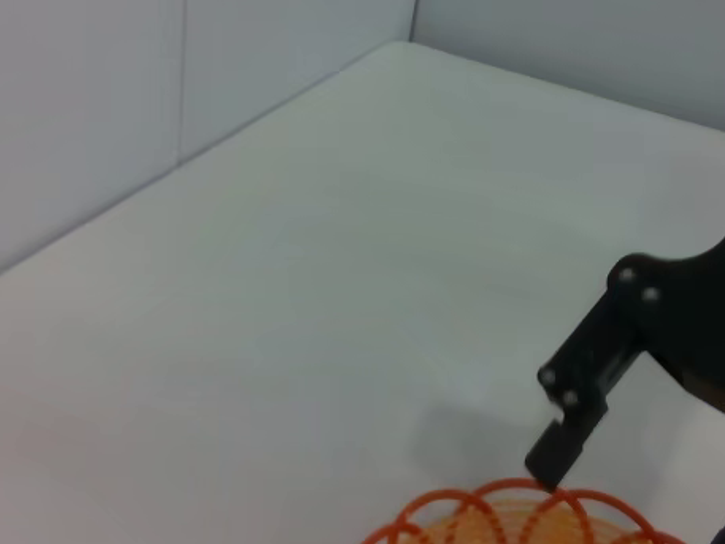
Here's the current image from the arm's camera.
Query: depth of pixel [192, 409]
Roughly is fine.
Result: 0.45 metres.
Query: How far into the scene is the grey wall located at [202, 45], counting from the camera? Roughly is fine.
Result: 0.61 metres.
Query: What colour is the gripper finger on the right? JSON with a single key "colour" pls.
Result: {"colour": "black"}
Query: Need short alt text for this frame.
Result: Gripper above a loop-rimmed basket on a pale surface
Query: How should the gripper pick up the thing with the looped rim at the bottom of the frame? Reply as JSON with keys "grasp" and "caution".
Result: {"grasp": "pinch the rim lightly from above", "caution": "use low force so the open loops don't bend or snag"}
